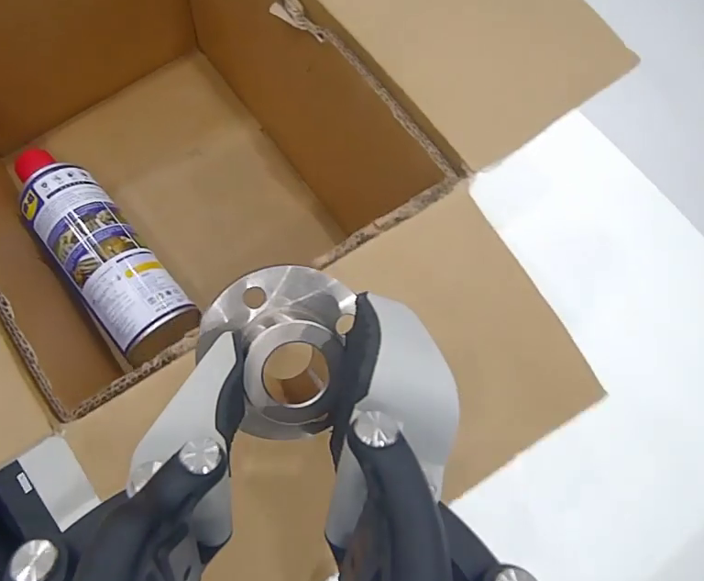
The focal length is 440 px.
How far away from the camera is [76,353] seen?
0.240 meters

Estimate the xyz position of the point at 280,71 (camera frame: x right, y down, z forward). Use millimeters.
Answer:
(-53, -155, 319)

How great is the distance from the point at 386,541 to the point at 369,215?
0.280m

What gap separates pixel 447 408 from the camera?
0.096 m

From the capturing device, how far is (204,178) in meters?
0.381

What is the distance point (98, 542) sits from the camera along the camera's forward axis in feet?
0.204

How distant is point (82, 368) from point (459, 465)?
0.694 ft

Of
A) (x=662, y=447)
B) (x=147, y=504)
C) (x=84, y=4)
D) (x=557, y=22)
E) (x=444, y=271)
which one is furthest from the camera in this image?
(x=662, y=447)

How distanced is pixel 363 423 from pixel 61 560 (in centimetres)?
6.0

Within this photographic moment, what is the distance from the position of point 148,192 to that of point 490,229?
0.288 m

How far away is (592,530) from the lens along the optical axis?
35.4 centimetres

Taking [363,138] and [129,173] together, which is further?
[129,173]

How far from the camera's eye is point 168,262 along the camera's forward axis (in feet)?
1.156

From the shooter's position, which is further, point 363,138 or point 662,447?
point 662,447

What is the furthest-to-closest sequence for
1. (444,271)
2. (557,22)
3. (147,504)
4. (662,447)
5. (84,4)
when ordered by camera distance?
(662,447) → (84,4) → (557,22) → (444,271) → (147,504)

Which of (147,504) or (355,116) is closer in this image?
(147,504)

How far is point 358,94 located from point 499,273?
12.9 cm

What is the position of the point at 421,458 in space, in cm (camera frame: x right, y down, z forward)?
(1.4, 3.5, 9.1)

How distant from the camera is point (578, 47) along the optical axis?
266 mm

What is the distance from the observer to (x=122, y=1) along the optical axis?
1.108 feet

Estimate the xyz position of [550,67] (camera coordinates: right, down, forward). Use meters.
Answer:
(0.105, -0.119, 0.260)

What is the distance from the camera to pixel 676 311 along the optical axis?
425 millimetres

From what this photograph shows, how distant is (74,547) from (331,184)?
315 mm
